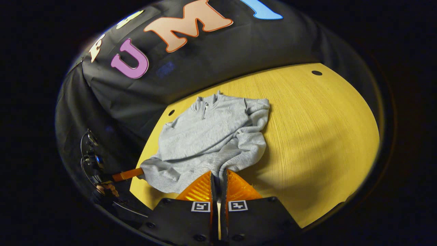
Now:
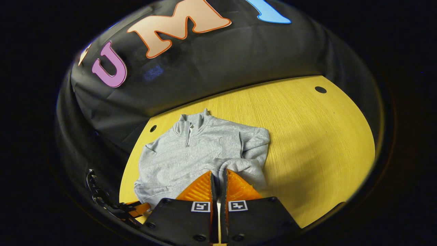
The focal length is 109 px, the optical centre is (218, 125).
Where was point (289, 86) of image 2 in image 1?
[288, 71]
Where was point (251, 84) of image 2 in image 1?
[256, 71]
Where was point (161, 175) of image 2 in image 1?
[179, 143]
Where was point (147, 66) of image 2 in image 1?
[167, 58]
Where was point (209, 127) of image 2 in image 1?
[222, 102]
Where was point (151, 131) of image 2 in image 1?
[169, 115]
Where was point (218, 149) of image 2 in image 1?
[229, 115]
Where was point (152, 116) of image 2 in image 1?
[170, 103]
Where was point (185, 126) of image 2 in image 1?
[202, 105]
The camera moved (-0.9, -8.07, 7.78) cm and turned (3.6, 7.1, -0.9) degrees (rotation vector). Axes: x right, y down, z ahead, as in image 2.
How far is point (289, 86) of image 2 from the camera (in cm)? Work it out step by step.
In image 1: (288, 71)
Lens distortion: too large to triangulate
Depth ≈ 38.9 cm
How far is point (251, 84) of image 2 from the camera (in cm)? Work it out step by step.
In image 1: (256, 71)
Lens distortion: too large to triangulate
Depth ≈ 48.1 cm
